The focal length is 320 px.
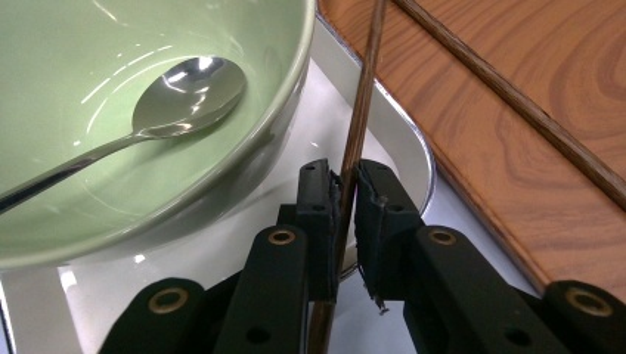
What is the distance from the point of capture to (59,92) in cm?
12.4

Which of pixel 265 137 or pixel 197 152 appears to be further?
pixel 197 152

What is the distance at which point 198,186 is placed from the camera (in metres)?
0.061

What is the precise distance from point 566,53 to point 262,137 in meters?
0.147

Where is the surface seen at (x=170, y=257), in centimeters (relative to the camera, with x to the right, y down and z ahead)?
(-5.4, 3.1, 12.2)

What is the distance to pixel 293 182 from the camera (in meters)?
0.128

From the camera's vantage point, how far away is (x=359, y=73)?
12.8 centimetres

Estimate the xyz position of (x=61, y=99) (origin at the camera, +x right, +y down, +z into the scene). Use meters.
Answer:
(-0.098, -0.030, 0.124)

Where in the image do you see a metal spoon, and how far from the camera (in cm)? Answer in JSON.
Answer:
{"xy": [186, 92], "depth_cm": 12.5}

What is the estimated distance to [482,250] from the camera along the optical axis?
11.6 cm

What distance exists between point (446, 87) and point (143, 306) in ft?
0.437

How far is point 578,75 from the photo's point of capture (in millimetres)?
134

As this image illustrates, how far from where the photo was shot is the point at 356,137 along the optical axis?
0.124 m

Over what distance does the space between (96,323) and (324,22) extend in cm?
14.7

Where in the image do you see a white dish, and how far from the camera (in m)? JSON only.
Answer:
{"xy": [402, 140], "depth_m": 0.121}

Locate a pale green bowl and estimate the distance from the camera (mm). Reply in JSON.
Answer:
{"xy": [65, 67], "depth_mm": 124}

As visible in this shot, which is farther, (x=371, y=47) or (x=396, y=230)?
(x=371, y=47)

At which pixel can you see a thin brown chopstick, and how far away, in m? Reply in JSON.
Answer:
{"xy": [365, 103], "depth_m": 0.127}

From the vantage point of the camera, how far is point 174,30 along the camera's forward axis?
134mm

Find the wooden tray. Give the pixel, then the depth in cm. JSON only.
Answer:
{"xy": [533, 44], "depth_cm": 14.1}

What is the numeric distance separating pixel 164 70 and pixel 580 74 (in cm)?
17.7

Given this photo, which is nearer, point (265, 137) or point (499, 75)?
point (265, 137)
